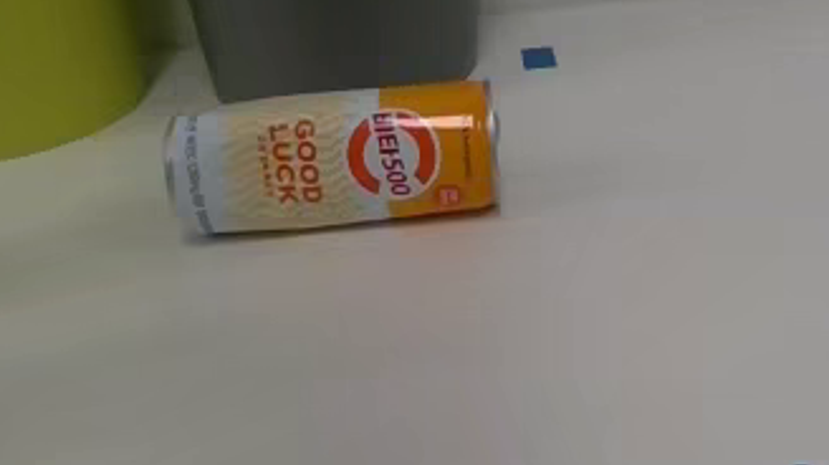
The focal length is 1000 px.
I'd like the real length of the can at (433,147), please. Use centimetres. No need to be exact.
13
